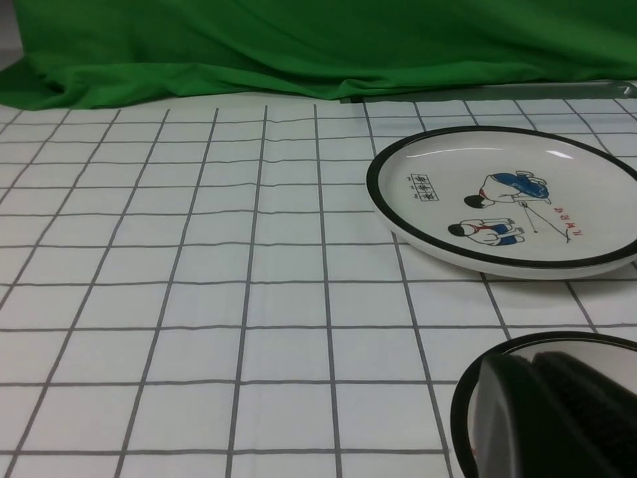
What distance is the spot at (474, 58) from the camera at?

Close to 61.4 cm.

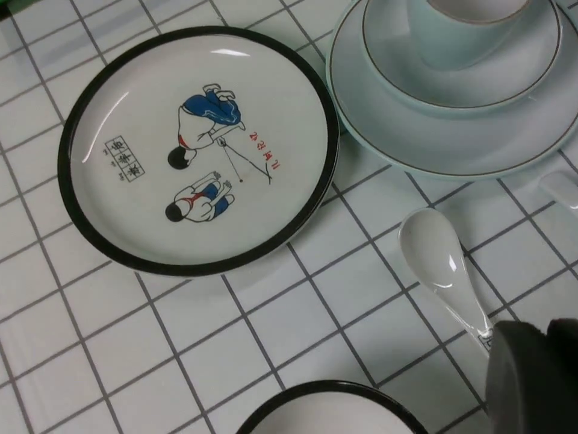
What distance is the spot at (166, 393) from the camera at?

Close to 33.1 cm.

